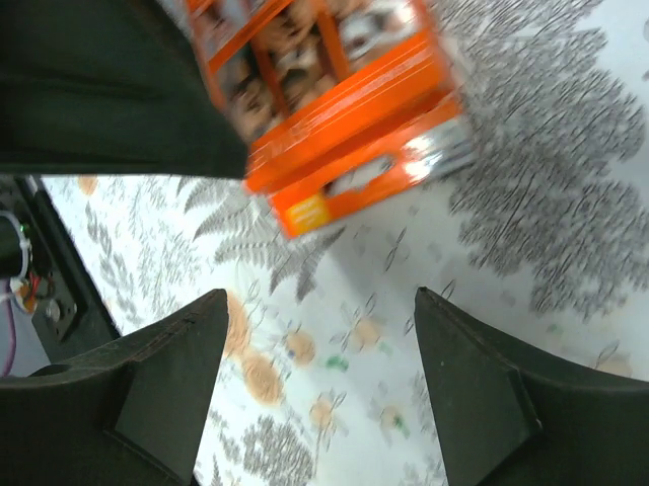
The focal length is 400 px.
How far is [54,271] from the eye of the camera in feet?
1.175

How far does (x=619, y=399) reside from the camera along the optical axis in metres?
0.047

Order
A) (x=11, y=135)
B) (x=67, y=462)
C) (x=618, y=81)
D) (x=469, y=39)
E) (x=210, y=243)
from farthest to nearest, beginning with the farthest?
(x=210, y=243) → (x=469, y=39) → (x=618, y=81) → (x=11, y=135) → (x=67, y=462)

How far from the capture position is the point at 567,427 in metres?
0.057

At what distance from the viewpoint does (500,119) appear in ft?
0.472

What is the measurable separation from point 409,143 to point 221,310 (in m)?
0.092

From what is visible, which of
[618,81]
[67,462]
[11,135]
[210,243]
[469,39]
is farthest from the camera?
[210,243]

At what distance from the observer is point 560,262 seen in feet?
0.459

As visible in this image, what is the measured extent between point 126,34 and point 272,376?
0.592 feet

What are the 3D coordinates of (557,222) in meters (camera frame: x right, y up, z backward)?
(0.081, 0.009, -0.139)

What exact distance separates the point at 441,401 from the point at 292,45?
0.461ft

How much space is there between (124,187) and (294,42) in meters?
0.187

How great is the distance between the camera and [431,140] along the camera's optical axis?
0.146 metres

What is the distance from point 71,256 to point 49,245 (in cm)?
3.0

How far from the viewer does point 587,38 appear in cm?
12.6

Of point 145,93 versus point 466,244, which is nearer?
point 145,93

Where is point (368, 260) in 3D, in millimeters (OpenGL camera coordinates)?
(20, -6, -182)

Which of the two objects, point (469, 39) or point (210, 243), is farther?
point (210, 243)

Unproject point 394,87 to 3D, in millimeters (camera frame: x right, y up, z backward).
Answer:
(24, 56, -138)

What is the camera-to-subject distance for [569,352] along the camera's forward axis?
0.142m

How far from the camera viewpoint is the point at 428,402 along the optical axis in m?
0.176

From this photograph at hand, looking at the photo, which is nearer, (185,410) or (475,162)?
(185,410)

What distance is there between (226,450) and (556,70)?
274mm
